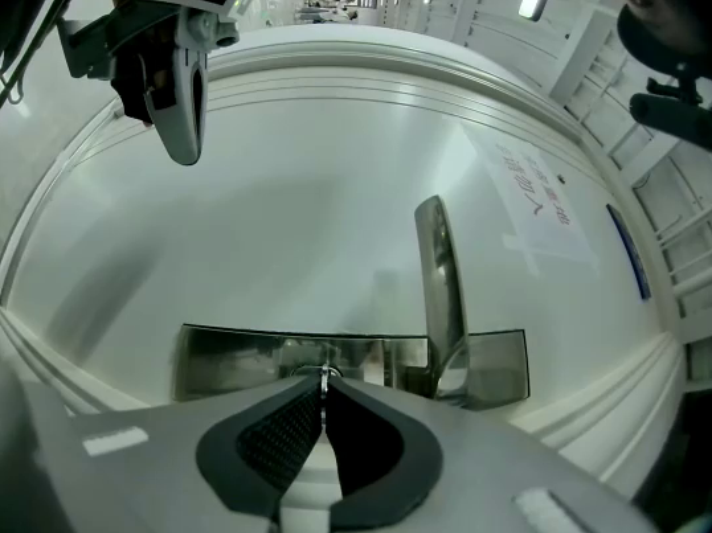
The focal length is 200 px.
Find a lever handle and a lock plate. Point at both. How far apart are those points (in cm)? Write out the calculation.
Lever handle: pixel (437, 281), depth ≈ 11.2 cm
Lock plate: pixel (245, 363), depth ≈ 14.8 cm
Difference in the image plane ≈ 15.0 cm
Depth difference = 14.8 - 11.2 = 3.6 cm
Straight-line distance = √(difference in the image plane² + depth difference²) = √(15.0² + 3.6²) = 15.4 cm
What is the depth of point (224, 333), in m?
0.157
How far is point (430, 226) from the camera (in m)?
0.122
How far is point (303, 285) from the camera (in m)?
0.176
